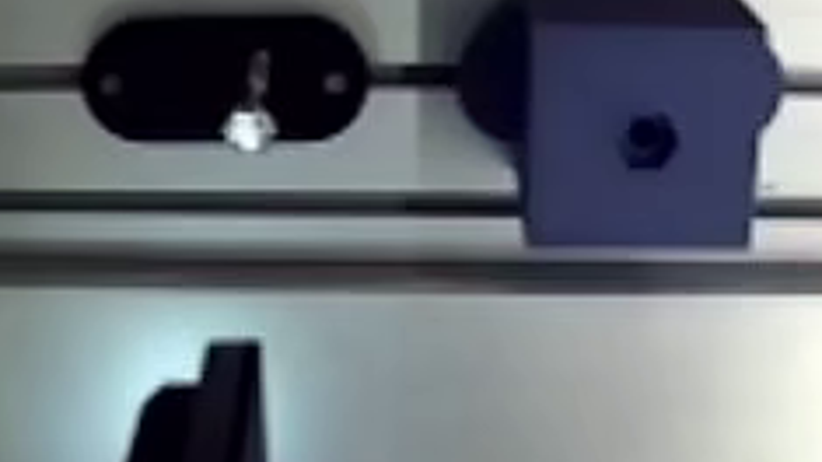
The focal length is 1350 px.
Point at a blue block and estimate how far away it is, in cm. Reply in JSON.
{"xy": [655, 75], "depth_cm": 40.9}
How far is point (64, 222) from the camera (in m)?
0.516
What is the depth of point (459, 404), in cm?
52.4
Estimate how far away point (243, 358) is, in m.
0.160
